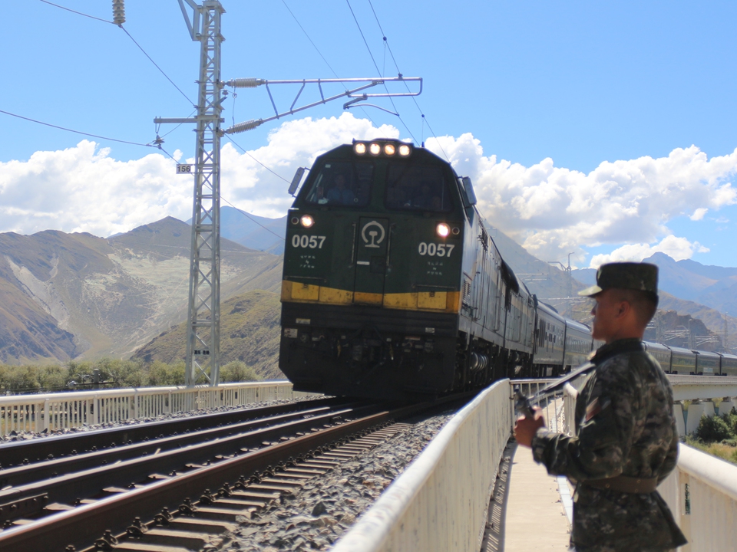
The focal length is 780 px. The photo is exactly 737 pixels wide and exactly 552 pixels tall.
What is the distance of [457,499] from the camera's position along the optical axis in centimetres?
439

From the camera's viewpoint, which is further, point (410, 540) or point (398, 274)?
point (398, 274)

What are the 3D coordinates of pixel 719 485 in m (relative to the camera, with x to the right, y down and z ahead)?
(1.36, 0.81, 3.02)

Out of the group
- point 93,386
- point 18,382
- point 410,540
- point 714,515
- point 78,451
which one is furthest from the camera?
point 18,382

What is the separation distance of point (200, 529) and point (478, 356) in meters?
11.3

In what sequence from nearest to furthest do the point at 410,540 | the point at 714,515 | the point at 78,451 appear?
the point at 410,540
the point at 714,515
the point at 78,451

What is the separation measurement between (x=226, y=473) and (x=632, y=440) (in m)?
4.64

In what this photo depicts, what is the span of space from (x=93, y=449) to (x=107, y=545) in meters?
4.11

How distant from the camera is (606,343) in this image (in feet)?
9.53

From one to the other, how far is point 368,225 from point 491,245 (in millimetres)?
5507

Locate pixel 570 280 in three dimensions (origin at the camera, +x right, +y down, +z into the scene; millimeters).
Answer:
(18851, 463, 72812)

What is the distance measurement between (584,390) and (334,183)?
11.4 metres

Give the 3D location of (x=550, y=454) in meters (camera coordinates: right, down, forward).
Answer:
(0.66, 0.65, 2.85)

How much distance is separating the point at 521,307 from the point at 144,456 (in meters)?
17.7

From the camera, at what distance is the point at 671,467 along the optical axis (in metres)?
2.86

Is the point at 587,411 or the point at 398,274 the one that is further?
the point at 398,274

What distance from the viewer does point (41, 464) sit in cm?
642

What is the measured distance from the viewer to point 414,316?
520 inches

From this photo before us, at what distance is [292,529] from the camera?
4.88m

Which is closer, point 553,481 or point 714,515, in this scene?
point 714,515

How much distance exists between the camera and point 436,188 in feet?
45.1

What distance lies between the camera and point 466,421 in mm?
5527

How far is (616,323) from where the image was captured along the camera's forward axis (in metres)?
2.88
